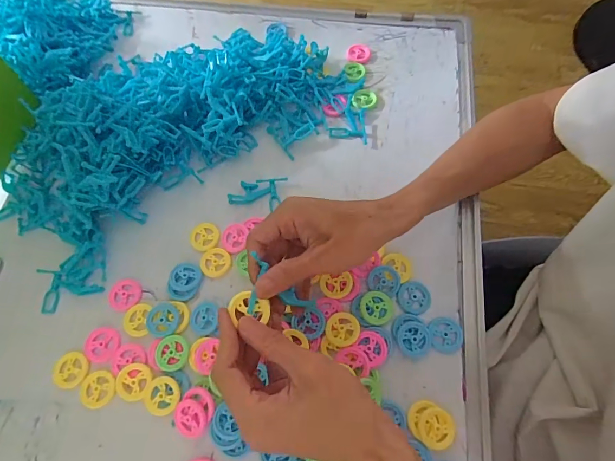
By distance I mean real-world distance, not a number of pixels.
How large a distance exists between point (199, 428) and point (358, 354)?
5.56 inches

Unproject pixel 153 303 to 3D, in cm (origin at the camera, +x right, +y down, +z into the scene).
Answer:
(-14.4, 6.8, 34.0)

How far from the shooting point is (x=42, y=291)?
342 millimetres

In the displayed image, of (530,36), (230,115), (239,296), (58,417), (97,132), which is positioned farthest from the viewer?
(530,36)

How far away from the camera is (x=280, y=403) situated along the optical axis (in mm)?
219

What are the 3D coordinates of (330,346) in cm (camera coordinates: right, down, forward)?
(2.0, 10.1, 32.1)

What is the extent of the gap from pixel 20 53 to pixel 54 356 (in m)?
0.329

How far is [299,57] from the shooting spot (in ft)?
1.394

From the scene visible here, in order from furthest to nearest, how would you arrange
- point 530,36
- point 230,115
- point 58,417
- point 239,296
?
point 530,36 > point 230,115 > point 58,417 > point 239,296

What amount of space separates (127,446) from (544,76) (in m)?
1.342

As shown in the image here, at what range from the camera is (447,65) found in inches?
18.14

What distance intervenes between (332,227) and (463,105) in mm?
271

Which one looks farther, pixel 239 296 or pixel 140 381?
pixel 140 381

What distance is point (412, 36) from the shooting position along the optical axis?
0.482 metres

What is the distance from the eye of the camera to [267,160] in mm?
406

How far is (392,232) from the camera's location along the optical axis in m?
0.279

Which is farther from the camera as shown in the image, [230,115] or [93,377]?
[230,115]

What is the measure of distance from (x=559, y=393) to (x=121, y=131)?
18.68 inches

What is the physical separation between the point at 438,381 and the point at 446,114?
0.967 ft

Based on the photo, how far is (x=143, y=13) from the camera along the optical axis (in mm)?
508

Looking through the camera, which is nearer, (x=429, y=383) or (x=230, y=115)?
(x=429, y=383)

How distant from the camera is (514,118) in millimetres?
360

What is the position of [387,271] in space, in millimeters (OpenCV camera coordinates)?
(74, 38, 340)
